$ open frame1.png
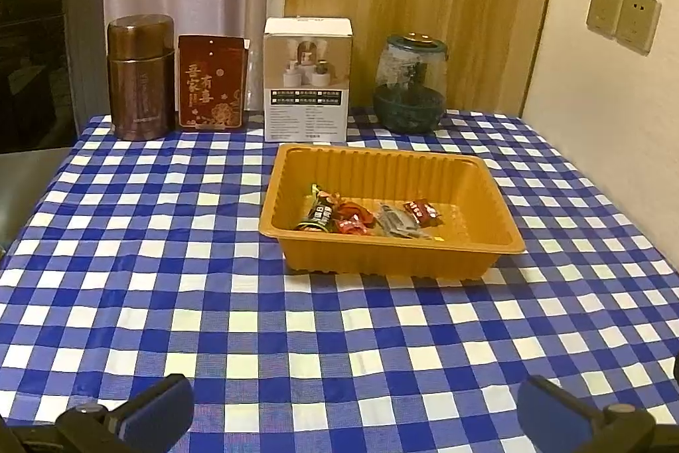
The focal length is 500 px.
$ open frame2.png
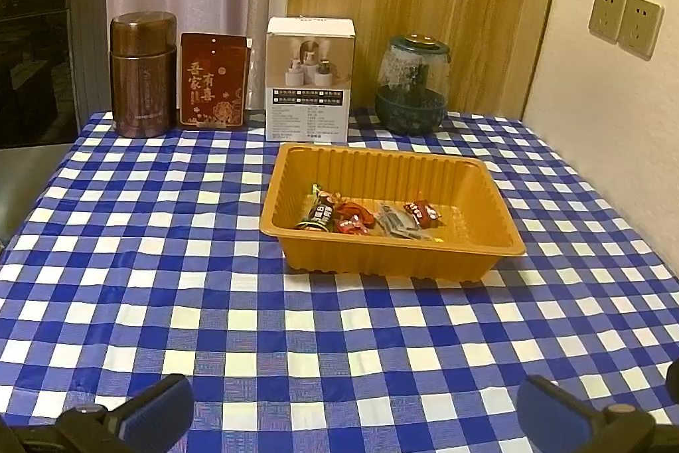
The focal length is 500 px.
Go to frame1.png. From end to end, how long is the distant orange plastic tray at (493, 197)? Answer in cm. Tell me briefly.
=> That's around 27.6 centimetres.
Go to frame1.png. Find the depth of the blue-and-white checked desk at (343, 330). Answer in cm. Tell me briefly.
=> The blue-and-white checked desk at (343, 330) sits about 47.1 centimetres away.
